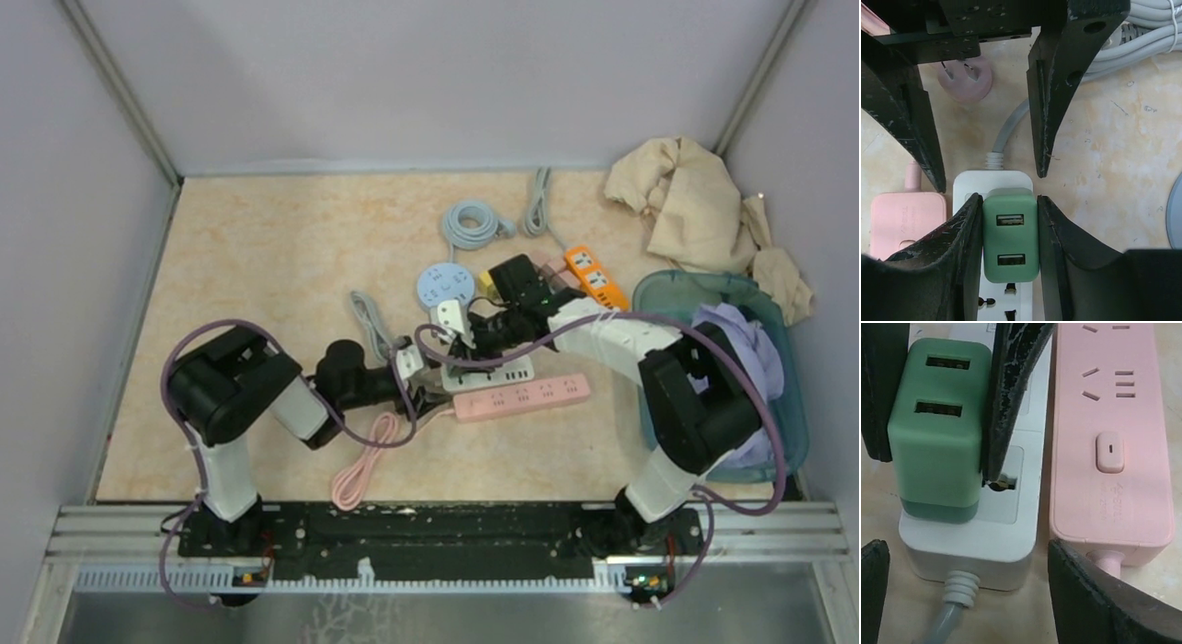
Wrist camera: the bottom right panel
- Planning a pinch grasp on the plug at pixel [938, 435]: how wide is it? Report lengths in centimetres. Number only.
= 2.3
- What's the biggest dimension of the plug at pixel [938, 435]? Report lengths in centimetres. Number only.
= 4.8
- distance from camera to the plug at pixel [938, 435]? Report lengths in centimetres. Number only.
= 10.0
